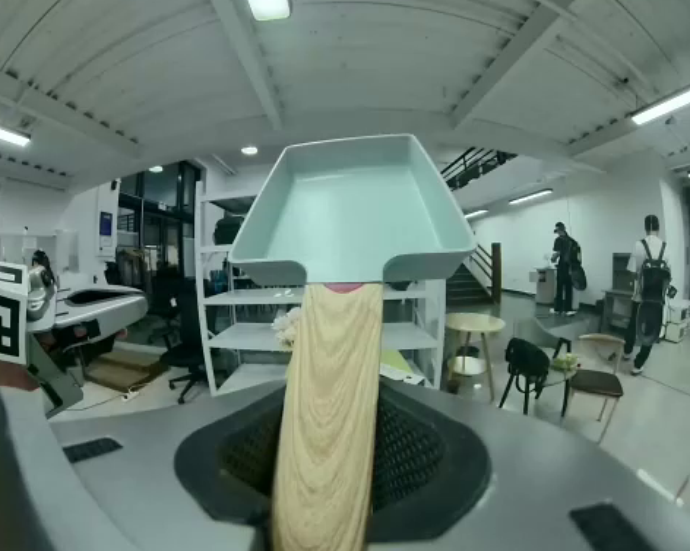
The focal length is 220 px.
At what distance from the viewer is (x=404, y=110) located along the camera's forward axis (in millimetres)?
2013

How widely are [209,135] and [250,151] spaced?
4.625m

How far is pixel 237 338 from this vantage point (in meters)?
1.783

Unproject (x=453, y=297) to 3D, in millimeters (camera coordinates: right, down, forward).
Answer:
(2267, 460, 4361)

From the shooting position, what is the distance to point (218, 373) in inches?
87.54

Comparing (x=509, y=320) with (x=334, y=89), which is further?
(x=509, y=320)

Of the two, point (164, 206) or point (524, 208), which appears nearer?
point (524, 208)

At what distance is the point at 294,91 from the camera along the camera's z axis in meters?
1.666

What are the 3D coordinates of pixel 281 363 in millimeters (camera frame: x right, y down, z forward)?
(-717, 1004, 2365)

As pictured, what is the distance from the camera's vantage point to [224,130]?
1974mm

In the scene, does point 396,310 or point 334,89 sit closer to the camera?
point 334,89

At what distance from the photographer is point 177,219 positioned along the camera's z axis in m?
5.748

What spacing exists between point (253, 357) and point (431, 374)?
6.453ft

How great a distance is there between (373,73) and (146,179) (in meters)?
6.172

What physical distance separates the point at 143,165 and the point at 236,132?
1.436 metres

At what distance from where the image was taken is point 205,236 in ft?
20.106

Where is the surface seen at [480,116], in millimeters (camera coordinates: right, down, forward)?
(1544, -1778, 1951)

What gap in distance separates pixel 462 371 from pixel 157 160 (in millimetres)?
4142

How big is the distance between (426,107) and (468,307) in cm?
356.7

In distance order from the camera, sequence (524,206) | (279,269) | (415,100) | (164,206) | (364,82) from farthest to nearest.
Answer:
(164,206) > (524,206) > (415,100) > (364,82) > (279,269)

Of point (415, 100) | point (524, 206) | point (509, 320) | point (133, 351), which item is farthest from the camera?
point (524, 206)

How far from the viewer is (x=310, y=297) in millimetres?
108

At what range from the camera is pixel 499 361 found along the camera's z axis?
2292mm
